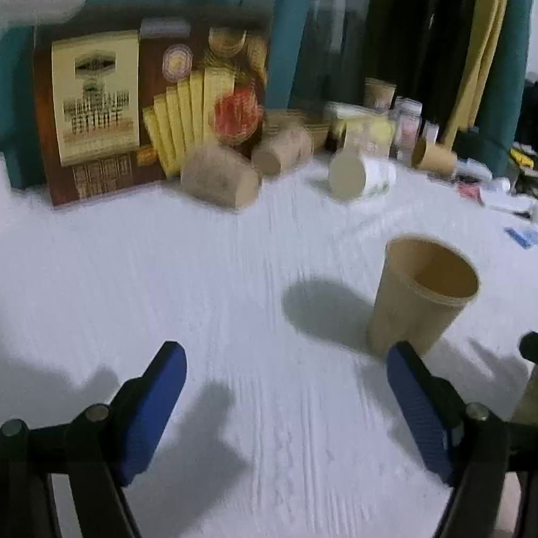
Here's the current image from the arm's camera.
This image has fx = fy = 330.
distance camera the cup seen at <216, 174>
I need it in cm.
37cm
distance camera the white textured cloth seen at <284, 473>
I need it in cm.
16cm
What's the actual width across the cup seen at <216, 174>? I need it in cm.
7cm
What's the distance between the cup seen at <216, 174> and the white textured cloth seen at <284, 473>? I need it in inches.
12in
